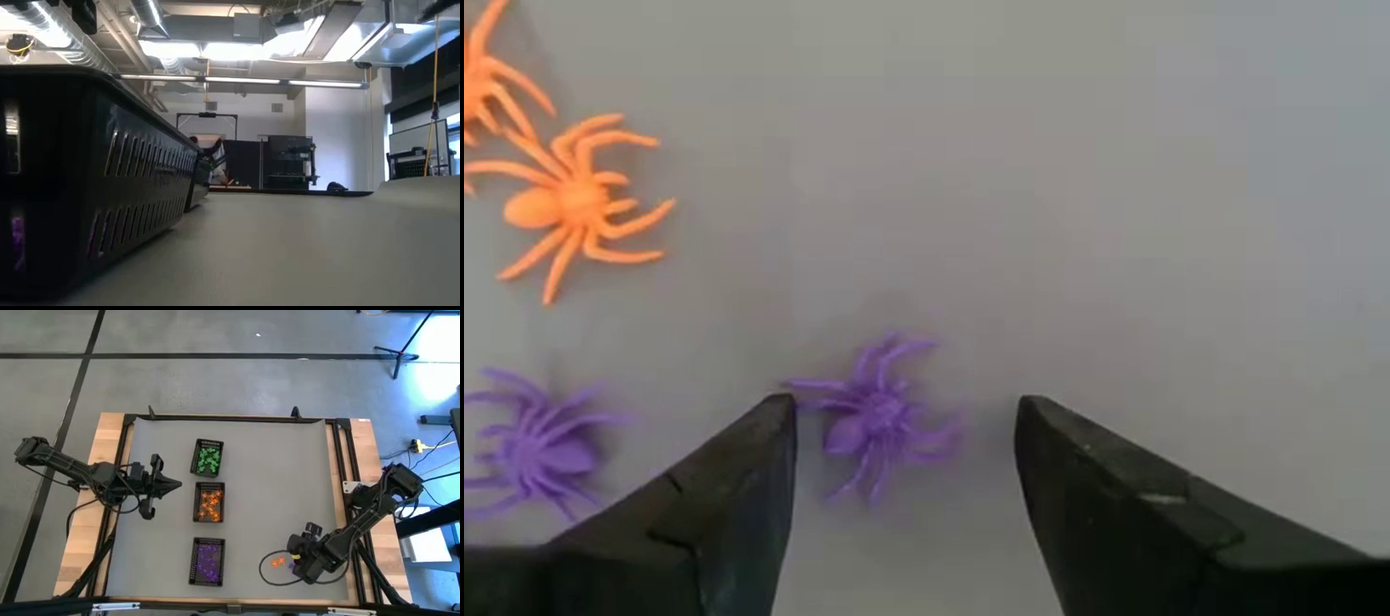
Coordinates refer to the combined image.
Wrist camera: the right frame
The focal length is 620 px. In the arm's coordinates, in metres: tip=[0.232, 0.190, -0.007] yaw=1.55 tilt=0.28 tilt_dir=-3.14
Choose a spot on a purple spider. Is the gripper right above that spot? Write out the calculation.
Purple spider: pixel (873, 426)
Going straight down, the gripper lands at: (910, 430)
Gap right in the picture ≈ -0.007 m
Gap up in the picture ≈ 0.001 m
Picture right, in the arm's axes = (cos(yaw), sin(yaw)) = (cos(1.55), sin(1.55)) = (0.021, 1.000)
Picture up, in the arm's axes = (-sin(yaw), cos(yaw)) = (-1.000, 0.021)
Move = gap right * picture right + gap up * picture up = -0.007 * (0.021, 1.000) + 0.001 * (-1.000, 0.021) = (-0.001, -0.007) m
Goal = tip + move = (0.232, 0.190) + (-0.001, -0.007) = (0.231, 0.183) m
Distance to move = sqrt((-0.001)^2 + (-0.007)^2) = 0.007 m
Lined up (within 0.02 m)? 0.007 < 0.02, so yes
